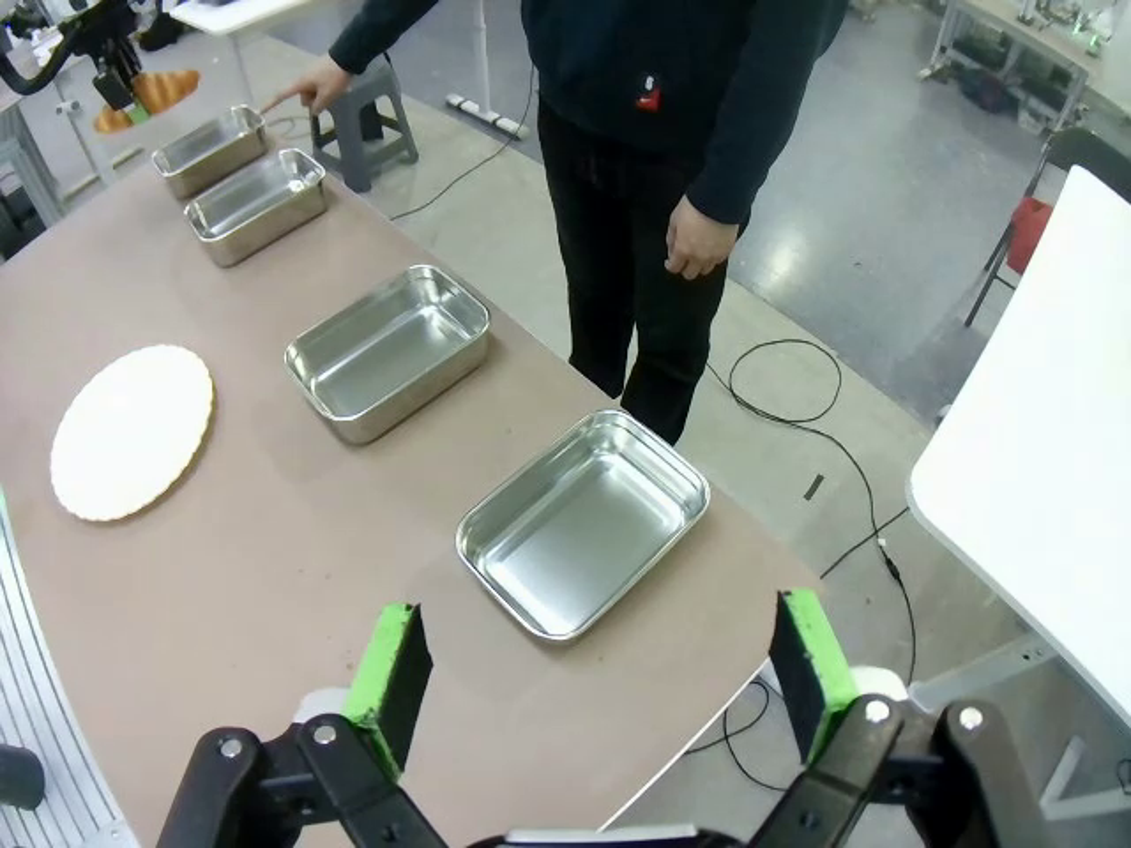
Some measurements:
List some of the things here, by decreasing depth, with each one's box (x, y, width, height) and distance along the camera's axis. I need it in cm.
1. gray plastic stool: [311, 58, 108, 135]; 205.0 cm
2. silver metal tray: [184, 148, 143, 119]; 78.9 cm
3. silver metal tray: [152, 106, 115, 94]; 78.4 cm
4. silver metal tray: [285, 265, 205, 178]; 63.5 cm
5. white round plate: [51, 344, 163, 177]; 57.9 cm
6. white table: [908, 168, 223, 650]; 56.4 cm
7. silver metal tray: [456, 410, 254, 231]; 53.0 cm

